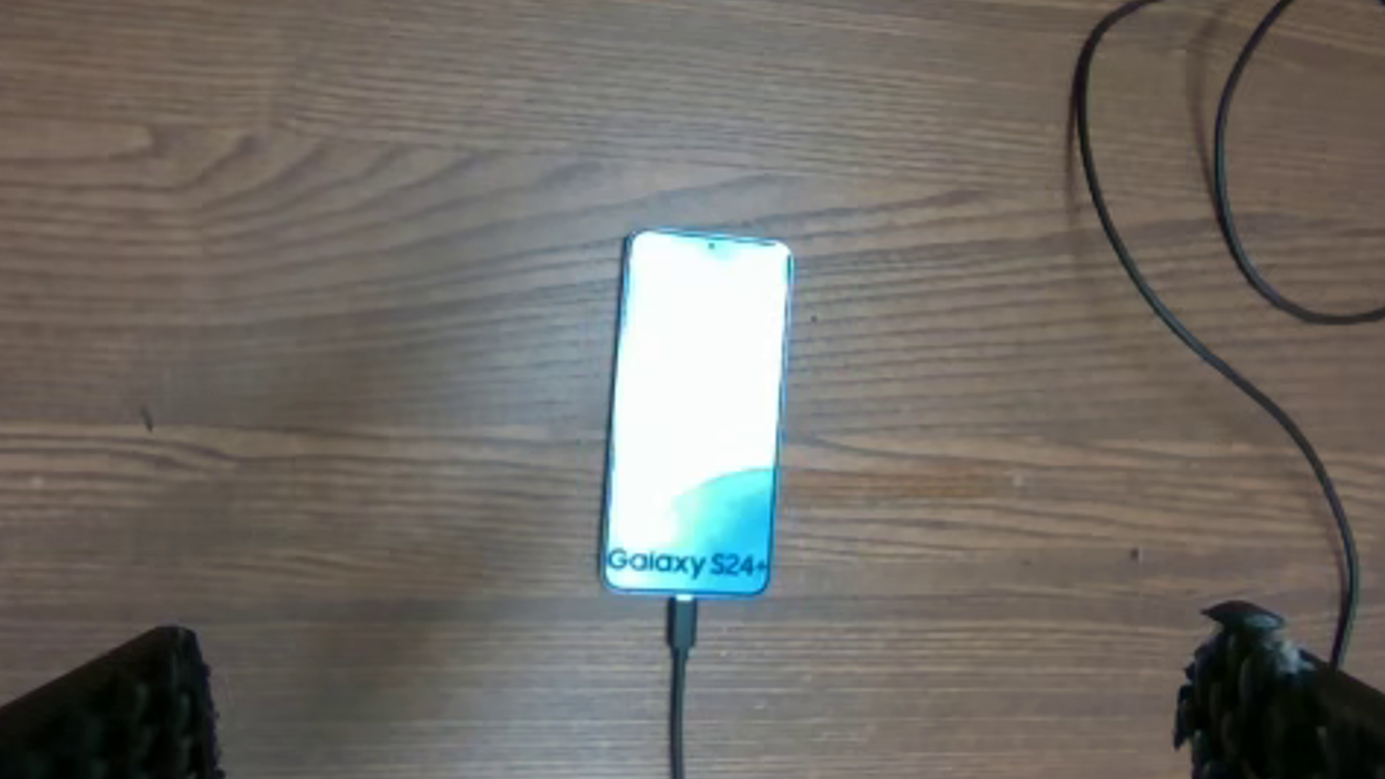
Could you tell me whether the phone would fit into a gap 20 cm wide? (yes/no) Yes
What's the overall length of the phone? 15.6 cm
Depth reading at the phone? 41.9 cm
